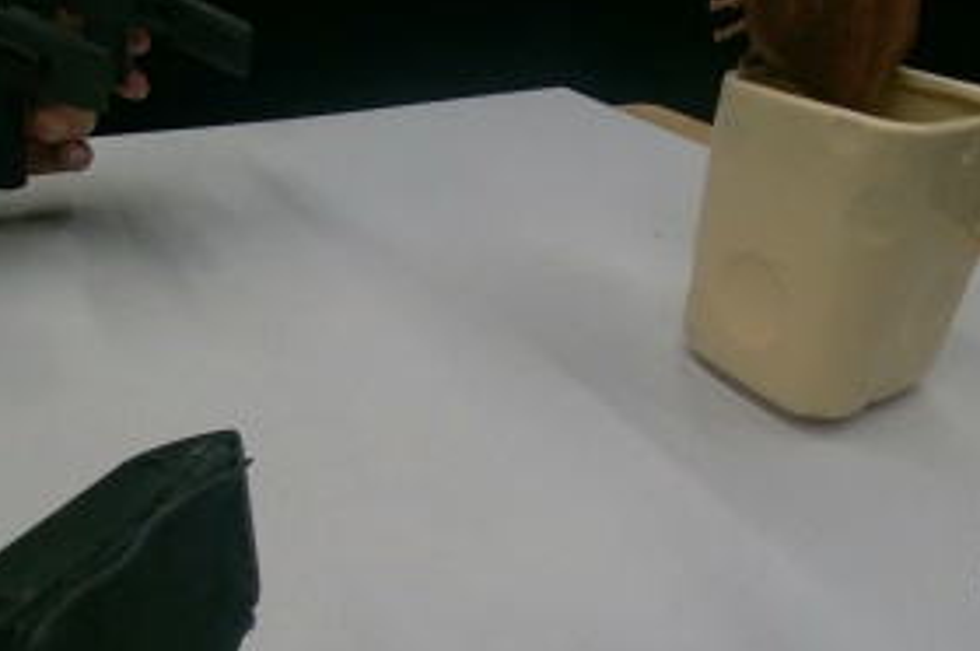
Planning a pinch grasp on the cup seen at 845,232: how wide is it? Give it in cm.
Best guess: 9.8 centimetres.

